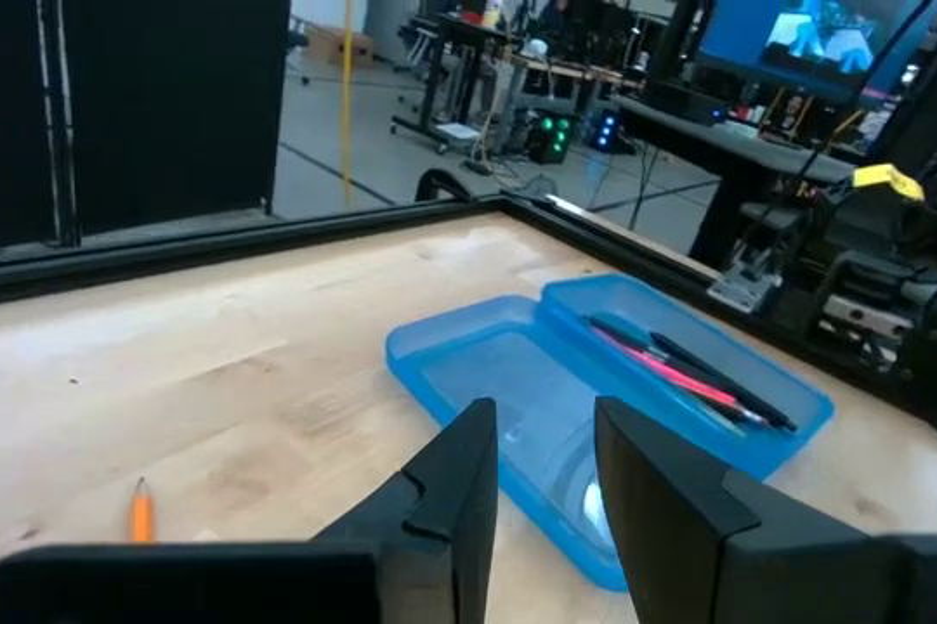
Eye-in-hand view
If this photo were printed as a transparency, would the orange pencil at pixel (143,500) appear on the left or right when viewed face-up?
left
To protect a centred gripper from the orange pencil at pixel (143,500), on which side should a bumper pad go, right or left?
left
